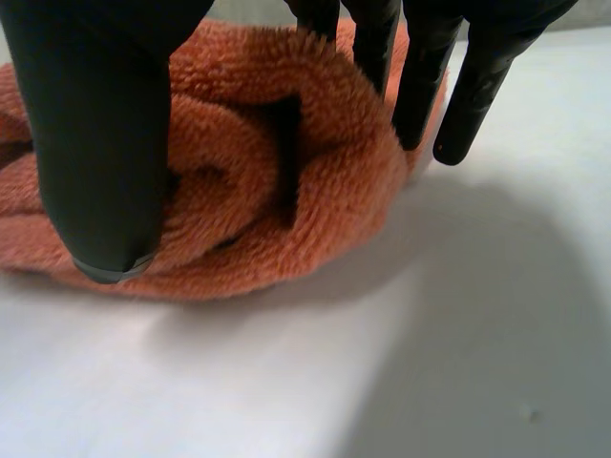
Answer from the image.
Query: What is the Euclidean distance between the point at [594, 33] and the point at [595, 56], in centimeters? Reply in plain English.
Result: A string stretched from the point at [594, 33] to the point at [595, 56] would measure 16.9 centimeters.
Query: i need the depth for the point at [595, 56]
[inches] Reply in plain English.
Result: Relative to the camera, the point at [595, 56] sits at a depth of 13.2 inches.
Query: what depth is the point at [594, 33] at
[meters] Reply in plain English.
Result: The point at [594, 33] has a depth from the camera of 0.454 meters.
